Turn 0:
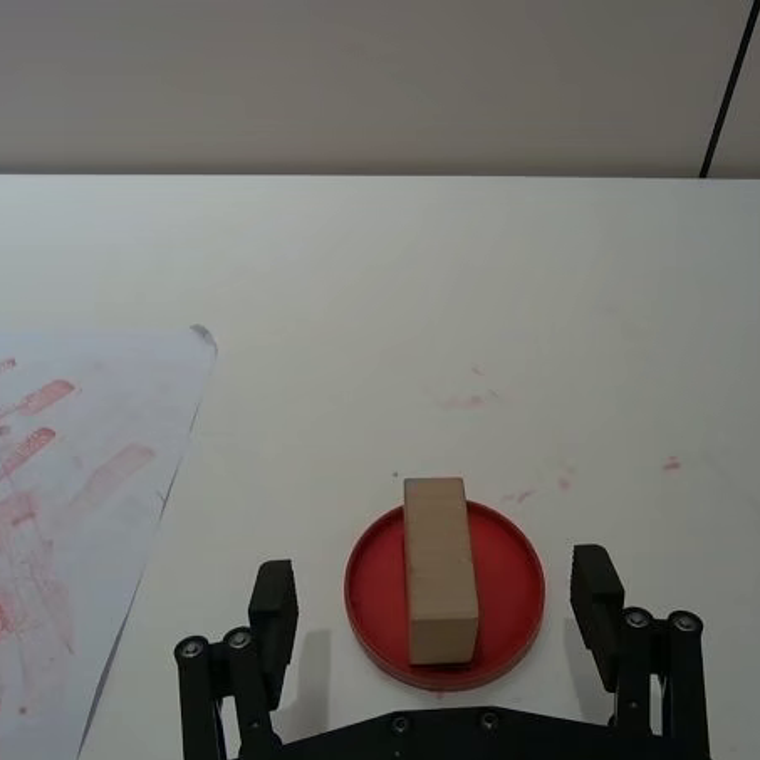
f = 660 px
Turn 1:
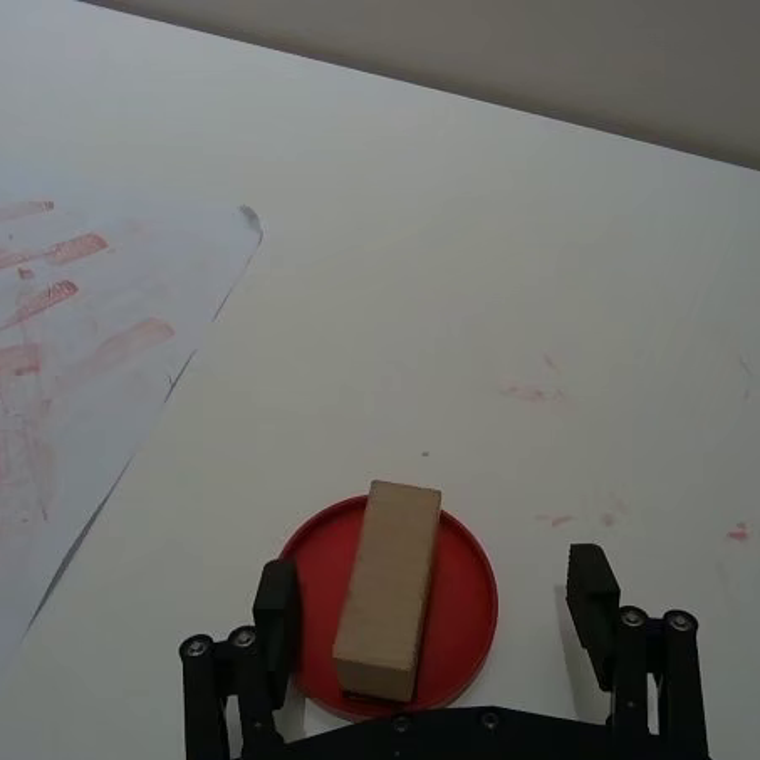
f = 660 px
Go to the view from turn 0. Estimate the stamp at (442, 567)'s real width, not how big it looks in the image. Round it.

About 2cm across.

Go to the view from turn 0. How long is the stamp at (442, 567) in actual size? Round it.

Somewhere around 5cm.

